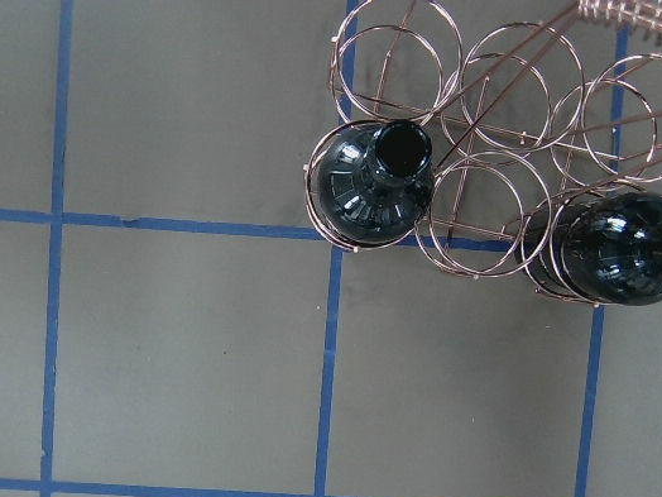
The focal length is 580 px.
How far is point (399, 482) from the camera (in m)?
0.531
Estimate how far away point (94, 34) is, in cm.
49.5
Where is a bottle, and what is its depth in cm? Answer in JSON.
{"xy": [375, 173], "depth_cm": 26.3}
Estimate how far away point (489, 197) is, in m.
0.515
